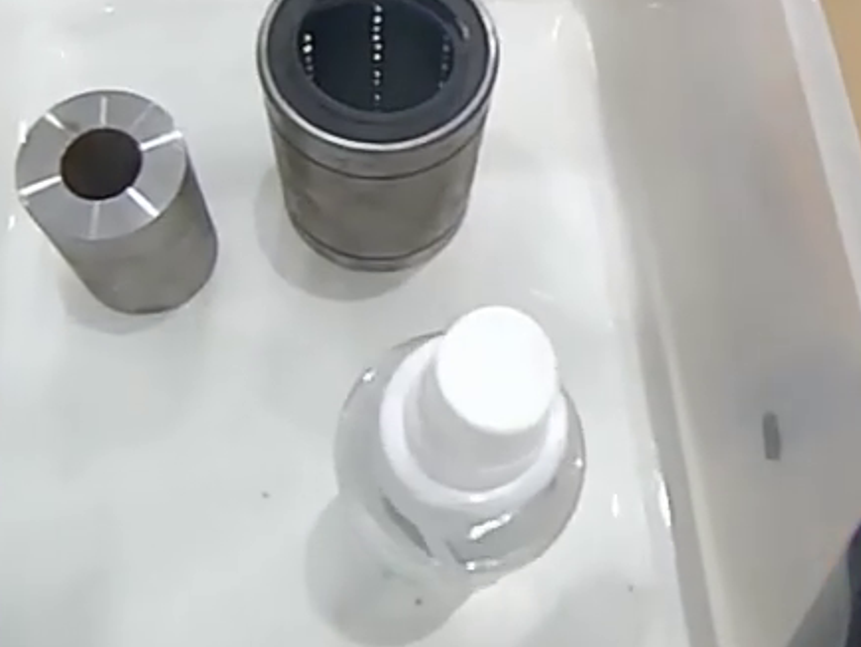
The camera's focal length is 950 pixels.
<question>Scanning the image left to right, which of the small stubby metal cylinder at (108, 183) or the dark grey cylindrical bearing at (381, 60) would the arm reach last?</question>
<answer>the dark grey cylindrical bearing</answer>
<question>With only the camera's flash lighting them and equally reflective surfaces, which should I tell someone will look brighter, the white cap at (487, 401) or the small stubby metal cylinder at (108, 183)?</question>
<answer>the white cap</answer>
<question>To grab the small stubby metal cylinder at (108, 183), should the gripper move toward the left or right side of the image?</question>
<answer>left</answer>
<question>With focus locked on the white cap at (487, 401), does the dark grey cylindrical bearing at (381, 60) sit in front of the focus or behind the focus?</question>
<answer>behind the focus</answer>
